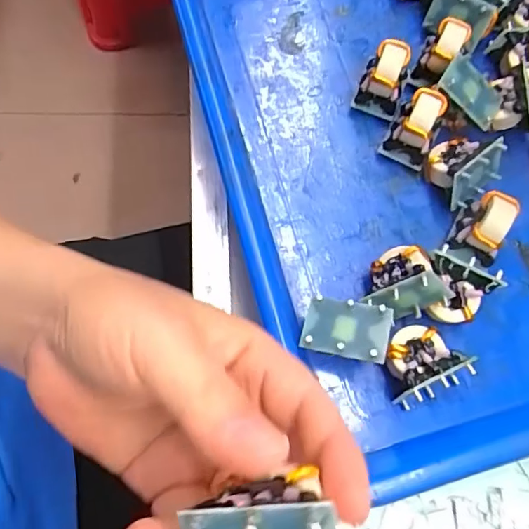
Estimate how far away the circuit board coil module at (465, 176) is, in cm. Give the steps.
Endpoints: (425, 173), (499, 173)
True size: about 4.1 cm
Size in the image = 499 - 425 = 74 px
Focal length: about 520 px
Depth = focal length * true size / size in the image = 520 * 4.1 / 74 = 28.8 cm
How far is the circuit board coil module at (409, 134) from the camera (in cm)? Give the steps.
Endpoints: (432, 87), (398, 162)
True size: about 4.6 cm
Size in the image = sqrt((432 - 398)^2 + (162 - 87)^2) = 82 px
Depth = focal length * true size / size in the image = 520 * 4.6 / 82 = 29.2 cm
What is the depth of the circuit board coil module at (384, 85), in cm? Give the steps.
Endpoints: (398, 39), (370, 115)
True size: about 4.6 cm
Size in the image = sqrt((398 - 370)^2 + (115 - 39)^2) = 81 px
Depth = focal length * true size / size in the image = 520 * 4.6 / 81 = 29.5 cm
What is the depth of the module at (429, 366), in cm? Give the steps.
Endpoints: (386, 359), (477, 359)
True size: about 4.4 cm
Size in the image = 477 - 386 = 91 px
Depth = focal length * true size / size in the image = 520 * 4.4 / 91 = 25.1 cm
